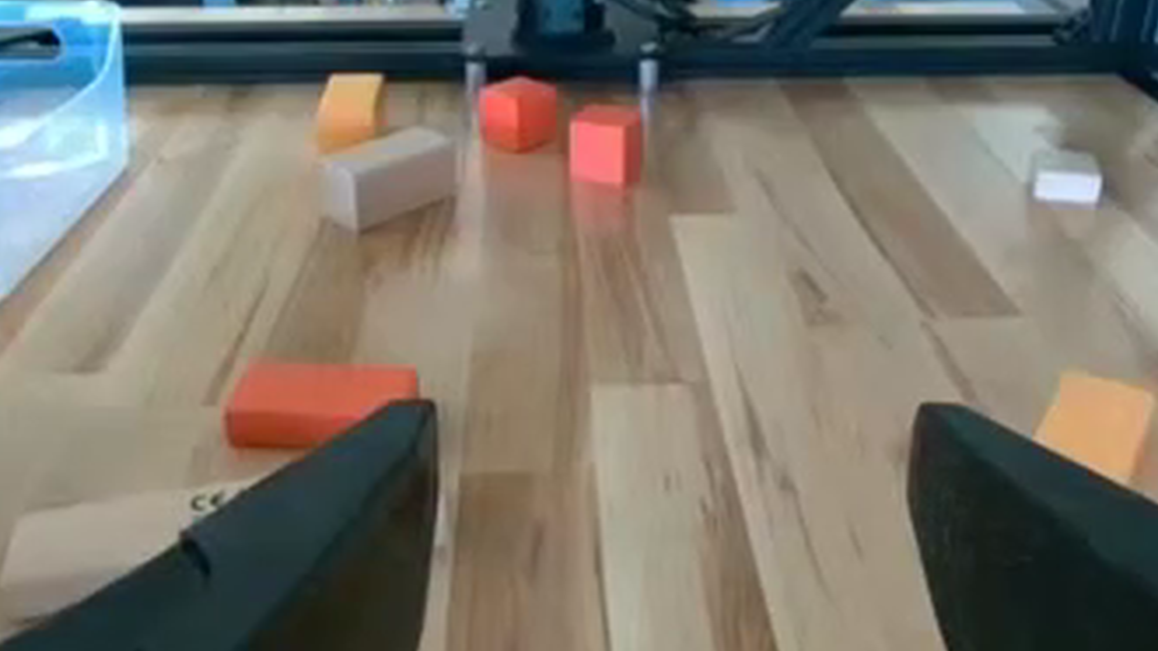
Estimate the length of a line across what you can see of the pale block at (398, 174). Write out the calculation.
Real size ≈ 6.6 cm
Opposite edges: (325, 201), (457, 153)
Apparent size = √((457 − 325)² + (201 − 153)²) = 140 px
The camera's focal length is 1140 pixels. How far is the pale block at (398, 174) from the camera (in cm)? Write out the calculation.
Depth = focal length × real size / apparent size = 1140 × 6.6 / 140 = 53.7 cm
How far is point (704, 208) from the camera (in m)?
0.54
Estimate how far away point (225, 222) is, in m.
0.52
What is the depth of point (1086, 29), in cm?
73.5
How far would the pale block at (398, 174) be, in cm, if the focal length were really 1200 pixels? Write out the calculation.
Depth = focal length × real size / apparent size = 1200 × 6.6 / 140 = 56.6 cm
